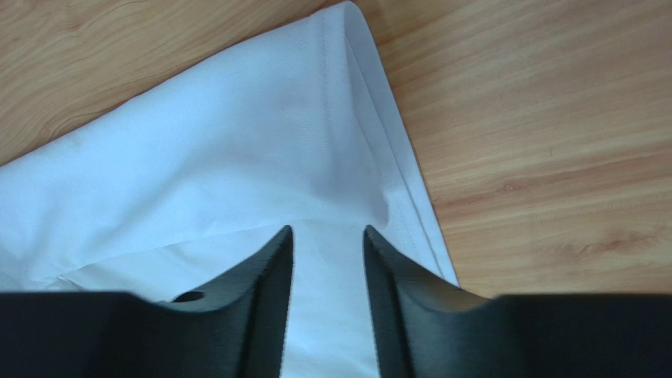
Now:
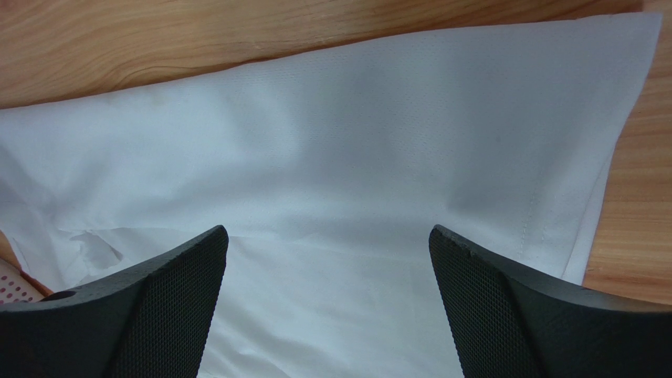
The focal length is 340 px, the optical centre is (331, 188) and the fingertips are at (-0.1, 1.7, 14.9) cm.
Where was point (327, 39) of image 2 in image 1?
[179, 67]
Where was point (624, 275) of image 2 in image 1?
[458, 198]
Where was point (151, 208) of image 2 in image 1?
[103, 239]
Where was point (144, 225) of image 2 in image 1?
[103, 257]
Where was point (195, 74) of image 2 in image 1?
[99, 116]
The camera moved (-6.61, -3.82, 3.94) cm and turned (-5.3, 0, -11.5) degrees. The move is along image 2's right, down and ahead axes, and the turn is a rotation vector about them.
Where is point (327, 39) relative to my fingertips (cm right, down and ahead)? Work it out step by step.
In image 1: (179, 67)
Lens distortion: small
With the camera's turn undone = (179, 67) rotated by (5.3, 0, 11.5) degrees = (204, 1)
Disparity in x = 204 - 327 = -123 px
Pixels from centre = 204 - 331 = -127 px
Depth = (focal length * move right - pixels from centre * move ahead) / disparity = (340 * (-6.61) - (-127) * 3.94) / (-123) = (-2247.4 - (-500.38)) / (-123) = -1747.02 / (-123) = 14.2 cm
Right of the camera = (x - centre x) * depth / focal length = (327 - 331) * 14.2 / 340 = -0.2 cm
Down from the camera = (y - centre y) * depth / focal length = (39 - 188) * 14.2 / 340 = -6.2 cm
Offset = (right, down, depth) - fingertips = (-0.2, -6.2, 14.2) - (-0.1, 1.7, 14.9) = (-0.1, -7.9, -0.7) cm
Between the fingers? no
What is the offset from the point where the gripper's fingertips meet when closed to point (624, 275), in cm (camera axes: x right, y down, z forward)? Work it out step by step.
In image 1: (458, 198)
Lens distortion: small
With the camera's turn undone = (458, 198) rotated by (5.3, 0, 11.5) degrees = (456, 192)
Disparity in x = 456 - 624 = -168 px
Pixels from centre = 456 - 331 = 125 px
Depth = (focal length * move right - pixels from centre * move ahead) / disparity = (340 * (-6.61) - 125 * 3.94) / (-168) = (-2247.4 - 492.5) / (-168) = -2739.9 / (-168) = 16.3 cm
Right of the camera ~ 14.3 cm
Down from the camera ~ 4.3 cm
Offset = (right, down, depth) - fingertips = (14.3, 4.3, 16.3) - (-0.1, 1.7, 14.9) = (14.4, 2.6, 1.4) cm
Between the fingers? no
